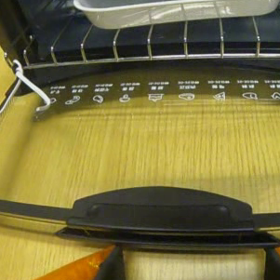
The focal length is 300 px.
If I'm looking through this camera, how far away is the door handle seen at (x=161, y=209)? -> approximately 13.1cm
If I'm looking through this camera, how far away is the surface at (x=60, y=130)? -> approximately 22.9cm
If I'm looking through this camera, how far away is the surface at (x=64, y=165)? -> approximately 21.2cm
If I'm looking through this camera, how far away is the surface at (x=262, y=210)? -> approximately 16.5cm
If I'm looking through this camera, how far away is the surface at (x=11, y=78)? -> approximately 28.9cm
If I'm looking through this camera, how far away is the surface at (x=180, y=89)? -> approximately 22.6cm
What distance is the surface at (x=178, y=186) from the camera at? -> approximately 18.6cm
